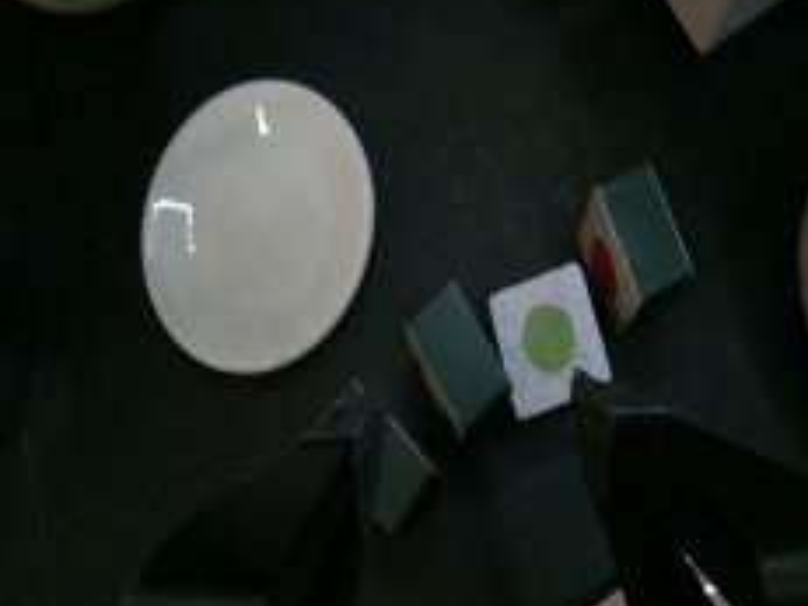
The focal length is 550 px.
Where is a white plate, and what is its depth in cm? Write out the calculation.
Position in the image: (260, 222)
Edge pixels: (145, 227), (372, 227)
Span in pixels = 372 - 145 = 227 px
Real span ~ 9.6 cm
Distance from the camera = focal length * real span / span in pixels = 550 * 9.6 / 227 = 23.3 cm
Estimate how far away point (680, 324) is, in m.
0.219
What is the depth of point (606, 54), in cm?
24.6
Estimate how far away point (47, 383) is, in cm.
22.2
